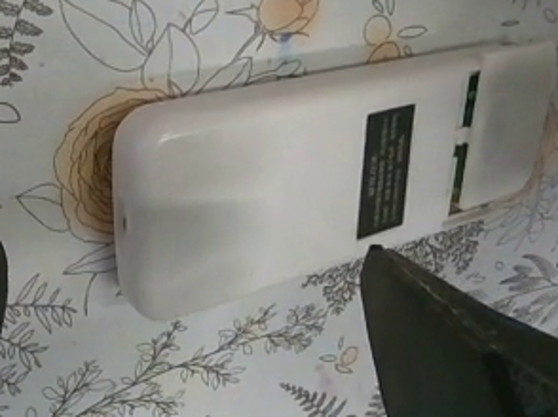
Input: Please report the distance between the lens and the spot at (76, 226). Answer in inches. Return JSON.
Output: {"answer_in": 7}
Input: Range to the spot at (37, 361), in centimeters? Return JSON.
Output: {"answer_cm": 18}
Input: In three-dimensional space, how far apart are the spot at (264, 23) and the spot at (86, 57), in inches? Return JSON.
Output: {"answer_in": 2}
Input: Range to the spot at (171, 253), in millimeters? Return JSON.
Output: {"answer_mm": 172}
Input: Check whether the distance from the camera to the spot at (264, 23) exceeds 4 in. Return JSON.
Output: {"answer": true}
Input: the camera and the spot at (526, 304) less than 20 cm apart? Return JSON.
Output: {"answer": false}
